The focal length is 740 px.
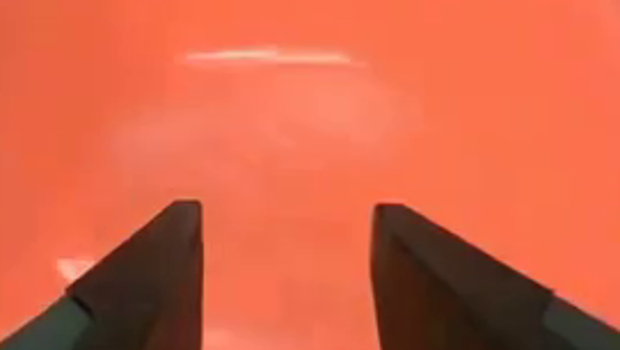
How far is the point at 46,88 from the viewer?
21.9cm

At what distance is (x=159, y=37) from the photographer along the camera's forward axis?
227mm

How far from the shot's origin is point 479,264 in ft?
0.29

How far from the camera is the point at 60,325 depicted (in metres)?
0.07

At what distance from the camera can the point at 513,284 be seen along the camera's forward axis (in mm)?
82

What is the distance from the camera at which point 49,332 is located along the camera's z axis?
0.07 meters

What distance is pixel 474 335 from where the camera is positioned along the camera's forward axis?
76 millimetres

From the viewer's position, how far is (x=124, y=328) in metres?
0.07

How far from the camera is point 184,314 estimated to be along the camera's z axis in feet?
0.27
